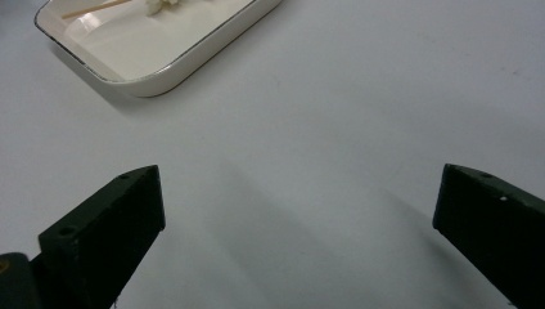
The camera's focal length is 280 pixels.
What's the camera's distance to the point at (25, 228) (metres)? Answer in a sentence.
From the viewpoint of this photo, the point at (25, 228) is 0.128 meters away.
How far does the point at (28, 48) lie from the point of view of this shot (metres)? Answer in a sentence.
Seen from the camera, the point at (28, 48) lies at a depth of 0.215 meters.
Please report the distance between the lens and the point at (516, 210). In metres, please. Answer in a sentence.
The estimated depth of the point at (516, 210) from the camera is 0.062 meters.
The point at (268, 222) — depth (metres)? Answer in a sentence.
Looking through the camera, the point at (268, 222) is about 0.113 meters away.
Report the point-to-point distance between the point at (237, 213) and the point at (268, 222). In metres, please. Answer in a sentence.
The point at (237, 213) and the point at (268, 222) are 0.014 meters apart.
Tell me the distance between the camera and the point at (237, 213). In metres, please. Answer in a sentence.
Measured from the camera, the point at (237, 213) is 0.117 meters away.
What's the distance to the point at (424, 168) from the camera position (metres)? Answer in a sentence.
From where the picture was taken, the point at (424, 168) is about 0.116 meters away.
How far off is the point at (355, 215) from whoever took this picture (metres)? Answer in a sentence.
In camera coordinates, the point at (355, 215) has a depth of 0.110 meters.
